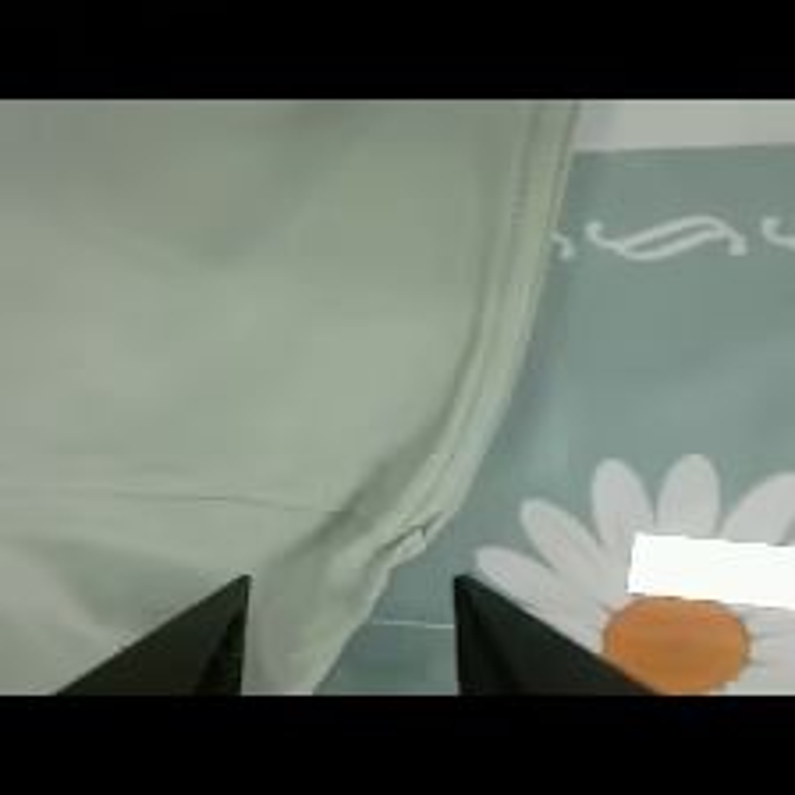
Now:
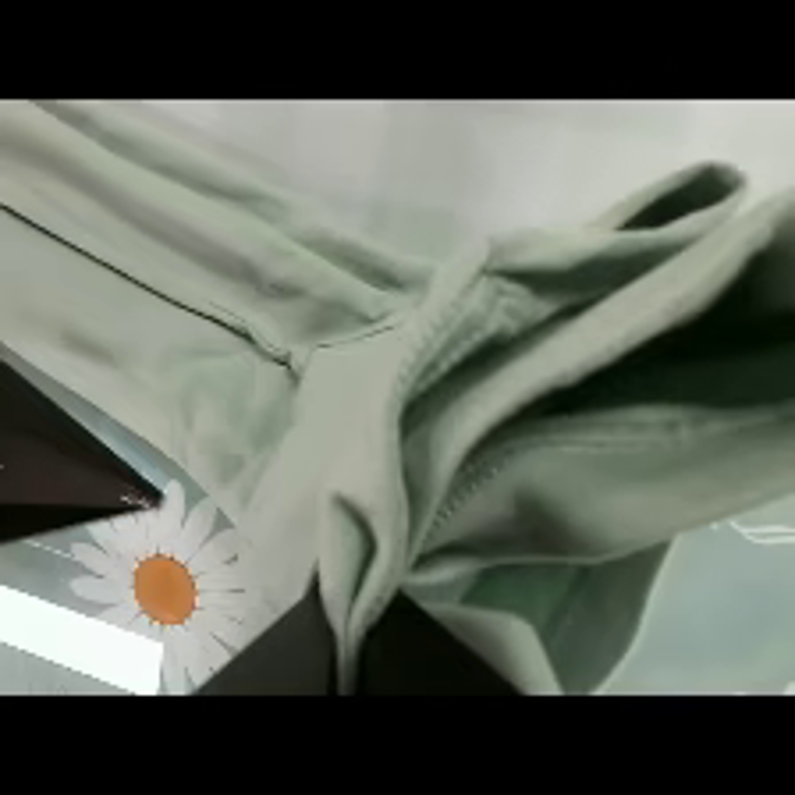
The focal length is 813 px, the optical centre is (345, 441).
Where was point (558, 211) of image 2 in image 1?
out of view
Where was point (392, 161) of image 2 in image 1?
out of view
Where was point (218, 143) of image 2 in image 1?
out of view
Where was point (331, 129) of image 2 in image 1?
out of view
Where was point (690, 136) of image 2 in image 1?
out of view
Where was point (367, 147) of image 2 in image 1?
out of view
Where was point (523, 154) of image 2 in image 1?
out of view
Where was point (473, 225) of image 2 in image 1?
out of view
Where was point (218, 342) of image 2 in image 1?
out of view
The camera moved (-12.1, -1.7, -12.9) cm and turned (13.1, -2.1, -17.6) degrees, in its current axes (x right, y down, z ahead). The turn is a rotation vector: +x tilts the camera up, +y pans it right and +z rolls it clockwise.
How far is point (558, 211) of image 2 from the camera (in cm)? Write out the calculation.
Same point in image 1: out of view, so can't triangulate
Depth by eye ≈ 34.2 cm
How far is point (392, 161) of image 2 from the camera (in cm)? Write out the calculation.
Same point in image 1: out of view, so can't triangulate
Depth by eye ≈ 36.2 cm
